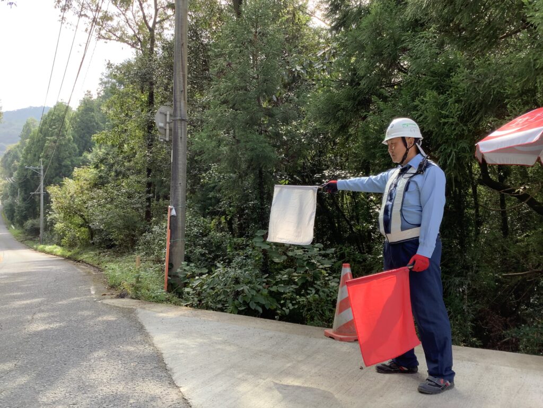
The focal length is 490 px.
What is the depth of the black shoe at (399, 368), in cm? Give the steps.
Opposite edges: (375, 367), (417, 367)
Real size across the view ≈ 29.7 cm
Apparent size = 417 − 375 = 42 px
Distance = focal length × real size ÷ apparent size = 490 × 29.7 ÷ 42 = 346.5 cm
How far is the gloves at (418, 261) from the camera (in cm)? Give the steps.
Opposite edges: (408, 263), (429, 263)
Real size across the view ≈ 13.4 cm
Apparent size = 429 − 408 = 21 px
Distance = focal length × real size ÷ apparent size = 490 × 13.4 ÷ 21 = 312.7 cm
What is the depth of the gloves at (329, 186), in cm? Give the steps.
Opposite edges: (321, 186), (337, 186)
Real size across the view ≈ 12.6 cm
Apparent size = 337 − 321 = 16 px
Distance = focal length × real size ÷ apparent size = 490 × 12.6 ÷ 16 = 385.9 cm
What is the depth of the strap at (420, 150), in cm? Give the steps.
Opposite edges: (401, 137), (401, 165)
Real size across the view ≈ 19.3 cm
Apparent size = 165 − 137 = 28 px
Distance = focal length × real size ÷ apparent size = 490 × 19.3 ÷ 28 = 337.8 cm
